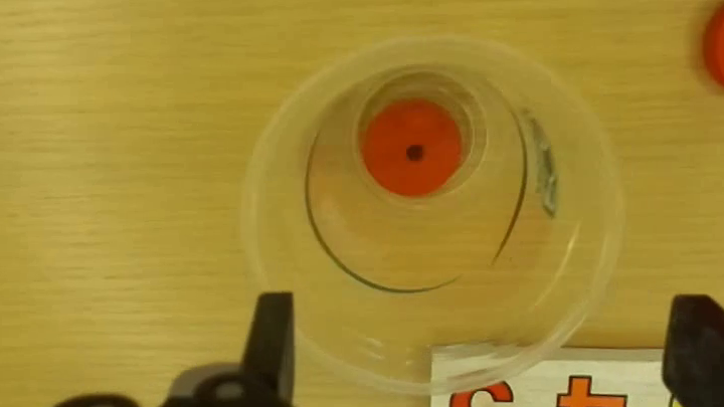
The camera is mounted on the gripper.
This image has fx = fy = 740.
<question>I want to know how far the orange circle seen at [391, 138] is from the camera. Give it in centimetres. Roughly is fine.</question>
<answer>26</answer>
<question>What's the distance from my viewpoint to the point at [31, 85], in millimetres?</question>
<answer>286</answer>
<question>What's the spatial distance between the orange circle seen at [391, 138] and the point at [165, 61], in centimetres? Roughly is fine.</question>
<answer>9</answer>
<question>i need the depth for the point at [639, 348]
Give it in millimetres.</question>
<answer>312</answer>
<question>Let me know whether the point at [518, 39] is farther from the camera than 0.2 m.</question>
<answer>Yes.</answer>
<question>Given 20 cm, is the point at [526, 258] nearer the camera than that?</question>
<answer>No.</answer>
